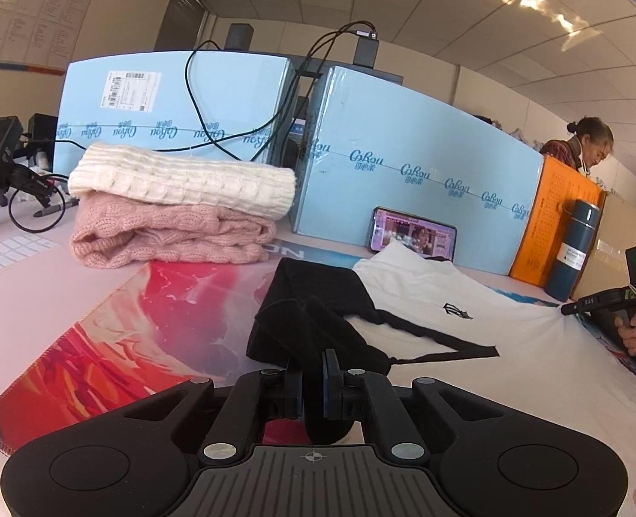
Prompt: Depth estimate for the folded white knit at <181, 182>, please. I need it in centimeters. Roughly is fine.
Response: 27 cm

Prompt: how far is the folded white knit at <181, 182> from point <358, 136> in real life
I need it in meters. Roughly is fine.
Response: 0.28 m

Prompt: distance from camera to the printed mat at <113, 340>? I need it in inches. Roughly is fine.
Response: 6 in

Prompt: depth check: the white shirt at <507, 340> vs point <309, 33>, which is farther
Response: point <309, 33>

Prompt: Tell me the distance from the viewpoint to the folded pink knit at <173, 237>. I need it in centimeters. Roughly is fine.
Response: 27 cm

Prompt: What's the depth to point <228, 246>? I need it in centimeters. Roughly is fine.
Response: 32 cm

